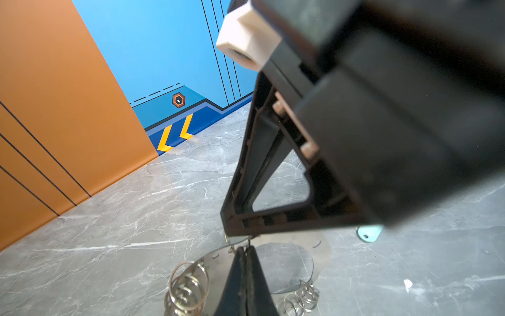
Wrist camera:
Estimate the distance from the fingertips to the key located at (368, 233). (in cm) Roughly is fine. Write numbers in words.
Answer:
twenty-four centimetres
